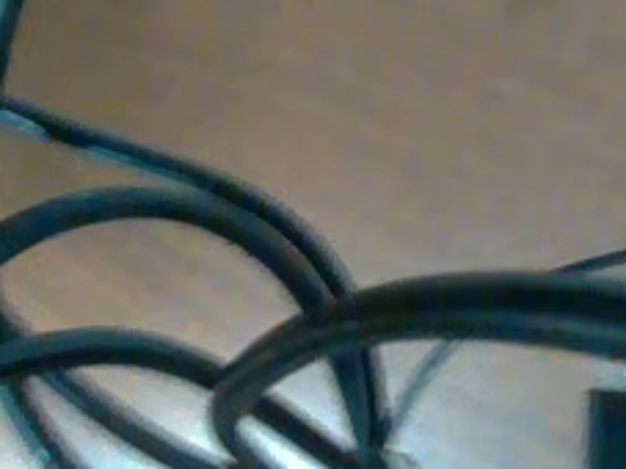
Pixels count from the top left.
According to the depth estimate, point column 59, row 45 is 70 cm from the camera.
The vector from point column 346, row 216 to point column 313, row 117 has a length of 7 cm.
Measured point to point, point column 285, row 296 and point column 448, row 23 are 17 cm apart.
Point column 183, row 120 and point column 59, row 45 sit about 18 cm from each other.
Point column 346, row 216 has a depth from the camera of 49 cm.
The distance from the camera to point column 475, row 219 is 43 cm.
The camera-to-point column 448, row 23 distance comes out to 45 cm.
